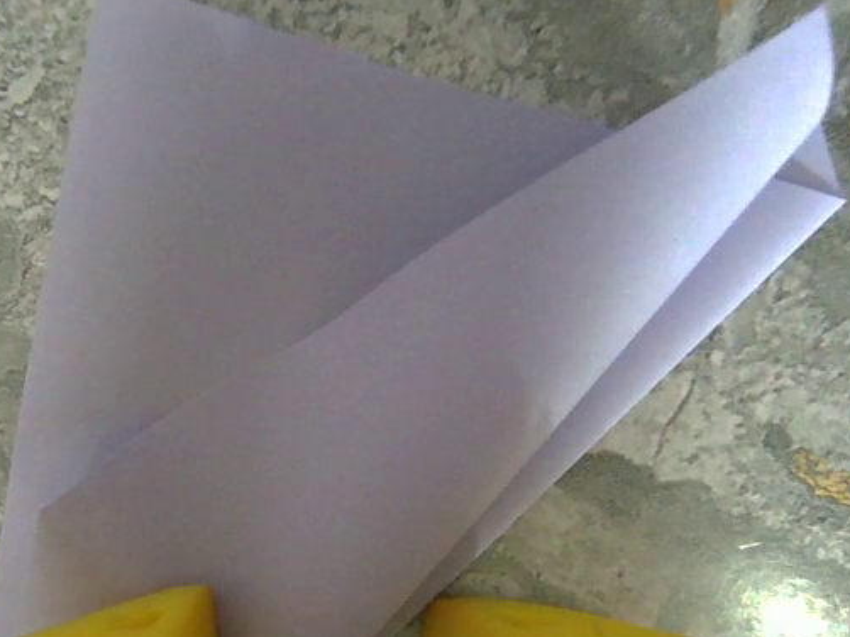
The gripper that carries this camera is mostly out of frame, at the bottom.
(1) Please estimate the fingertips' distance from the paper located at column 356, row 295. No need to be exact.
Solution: 5 centimeters
